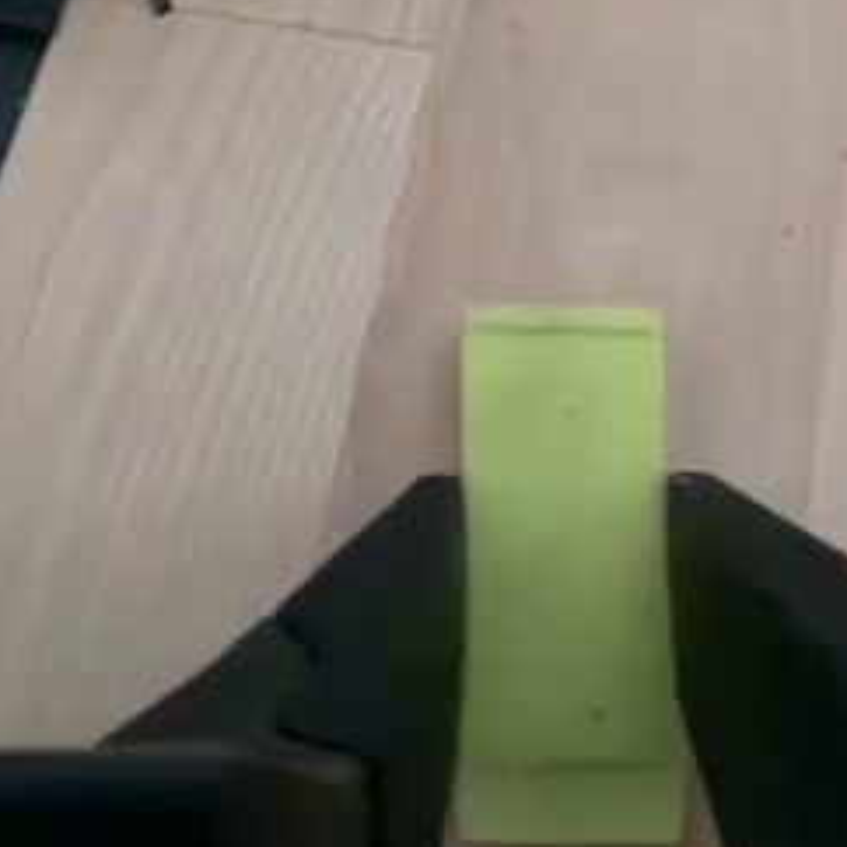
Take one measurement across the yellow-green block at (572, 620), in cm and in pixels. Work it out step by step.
Physical size ≈ 4.8 cm
Edge pixels: (572, 306), (572, 845)
Size in pixels = 845 - 306 = 539 px
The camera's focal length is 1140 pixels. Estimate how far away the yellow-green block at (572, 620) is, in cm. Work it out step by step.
Depth = focal length · physical size / size in pixels = 1140 · 4.8 / 539 = 10.2 cm
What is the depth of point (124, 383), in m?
0.109
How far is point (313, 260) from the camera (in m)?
0.114
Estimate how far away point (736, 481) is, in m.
0.108
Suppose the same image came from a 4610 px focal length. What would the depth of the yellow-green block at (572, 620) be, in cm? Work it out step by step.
Depth = focal length · physical size / size in pixels = 4610 · 4.8 / 539 = 41.1 cm
